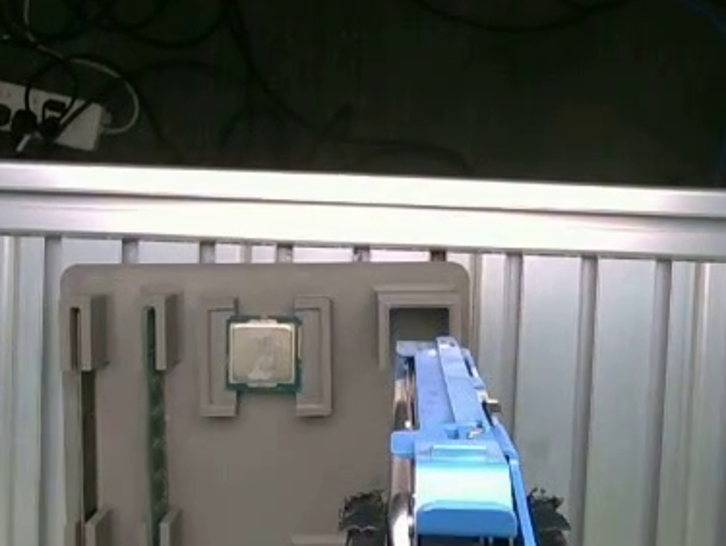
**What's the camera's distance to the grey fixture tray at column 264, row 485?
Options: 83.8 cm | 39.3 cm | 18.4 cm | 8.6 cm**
39.3 cm

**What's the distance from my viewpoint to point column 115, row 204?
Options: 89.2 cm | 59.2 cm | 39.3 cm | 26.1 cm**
39.3 cm

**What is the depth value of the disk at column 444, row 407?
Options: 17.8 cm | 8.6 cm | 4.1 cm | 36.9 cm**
17.8 cm

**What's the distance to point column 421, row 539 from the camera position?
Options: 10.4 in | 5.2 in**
5.2 in

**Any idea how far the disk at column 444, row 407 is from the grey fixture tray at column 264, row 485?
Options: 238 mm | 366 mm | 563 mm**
238 mm

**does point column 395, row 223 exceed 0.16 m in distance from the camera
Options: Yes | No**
Yes

